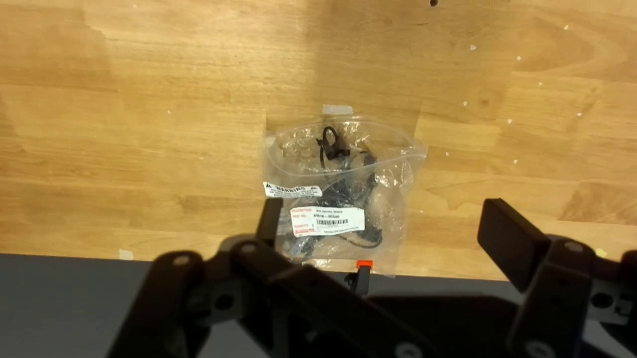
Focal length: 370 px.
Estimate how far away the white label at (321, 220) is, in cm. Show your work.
True size ≈ 11.5 cm
Endpoints: (291, 222), (364, 219)
Apparent size = √((364 − 291)² + (222 − 219)²) = 73 px
Distance from the camera = focal length × true size ÷ apparent size = 370 × 11.5 ÷ 73 = 58.3 cm
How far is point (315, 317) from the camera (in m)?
0.08
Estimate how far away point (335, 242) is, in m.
0.61
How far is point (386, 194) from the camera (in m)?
0.56
